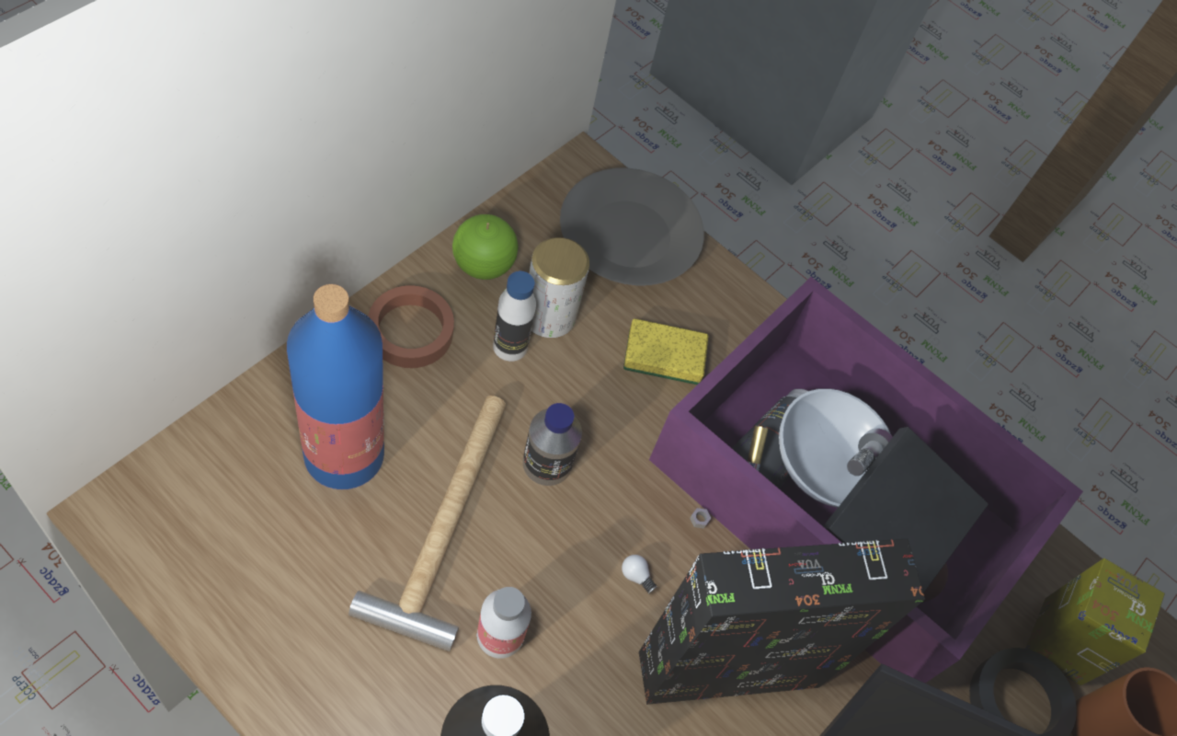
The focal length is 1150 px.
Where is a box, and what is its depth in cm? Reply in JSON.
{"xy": [909, 504], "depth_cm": 121.7}
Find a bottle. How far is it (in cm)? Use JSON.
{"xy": [503, 622], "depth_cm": 111.4}
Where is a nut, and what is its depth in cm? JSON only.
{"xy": [702, 513], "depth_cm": 129.7}
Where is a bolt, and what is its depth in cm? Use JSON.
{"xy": [868, 450], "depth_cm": 124.5}
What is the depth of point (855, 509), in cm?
120.1
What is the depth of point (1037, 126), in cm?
287.6
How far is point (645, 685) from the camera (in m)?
1.186
